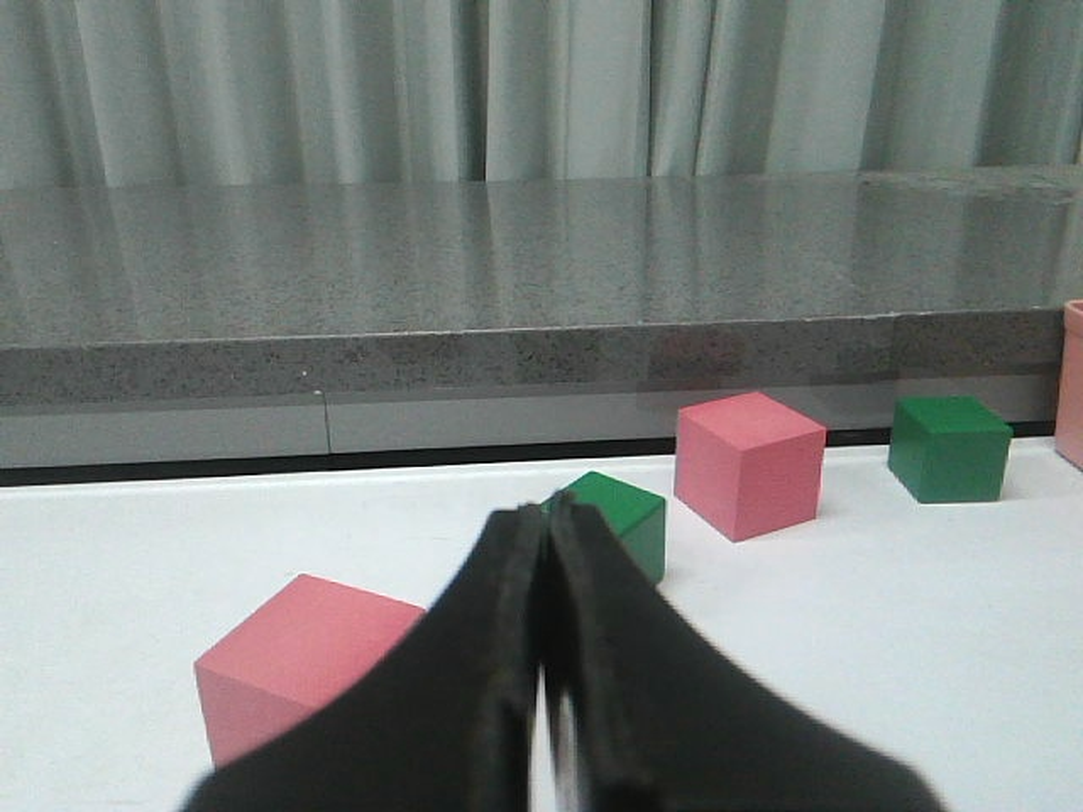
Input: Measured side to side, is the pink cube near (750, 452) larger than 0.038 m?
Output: Yes
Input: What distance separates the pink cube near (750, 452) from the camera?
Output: Maybe 45.0 cm.
